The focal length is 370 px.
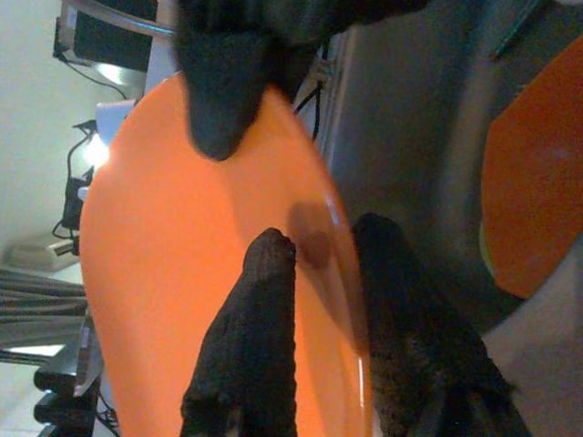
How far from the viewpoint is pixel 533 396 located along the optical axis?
10.9 centimetres

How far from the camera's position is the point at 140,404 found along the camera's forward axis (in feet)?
0.70

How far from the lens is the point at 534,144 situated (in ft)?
0.99

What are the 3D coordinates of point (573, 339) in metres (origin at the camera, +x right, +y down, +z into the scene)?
(0.077, 0.032, 0.100)

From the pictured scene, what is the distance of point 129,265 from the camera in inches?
8.14

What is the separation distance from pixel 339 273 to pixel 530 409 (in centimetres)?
8.0

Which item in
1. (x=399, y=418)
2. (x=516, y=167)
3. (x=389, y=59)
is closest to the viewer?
(x=399, y=418)

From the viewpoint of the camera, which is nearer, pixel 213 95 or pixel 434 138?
pixel 213 95

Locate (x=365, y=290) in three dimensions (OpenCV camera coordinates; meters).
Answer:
(0.015, 0.014, 0.076)

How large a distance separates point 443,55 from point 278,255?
0.45 metres

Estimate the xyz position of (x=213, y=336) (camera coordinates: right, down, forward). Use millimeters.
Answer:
(-15, 21, 67)

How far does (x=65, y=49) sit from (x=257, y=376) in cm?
78.5

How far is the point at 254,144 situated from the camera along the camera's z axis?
120 mm

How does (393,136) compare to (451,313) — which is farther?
(393,136)

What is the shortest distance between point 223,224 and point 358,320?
0.275ft

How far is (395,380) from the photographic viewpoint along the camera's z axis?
0.209 ft

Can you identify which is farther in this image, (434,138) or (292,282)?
(434,138)

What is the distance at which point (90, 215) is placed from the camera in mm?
218

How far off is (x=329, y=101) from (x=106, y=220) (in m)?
0.34

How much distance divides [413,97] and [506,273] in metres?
0.24

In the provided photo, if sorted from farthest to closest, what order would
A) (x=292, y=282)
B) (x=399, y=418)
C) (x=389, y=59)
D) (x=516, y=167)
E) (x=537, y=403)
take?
(x=389, y=59) > (x=516, y=167) > (x=537, y=403) > (x=292, y=282) > (x=399, y=418)

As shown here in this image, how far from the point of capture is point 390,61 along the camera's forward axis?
437mm

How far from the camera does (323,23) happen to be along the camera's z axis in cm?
7.7
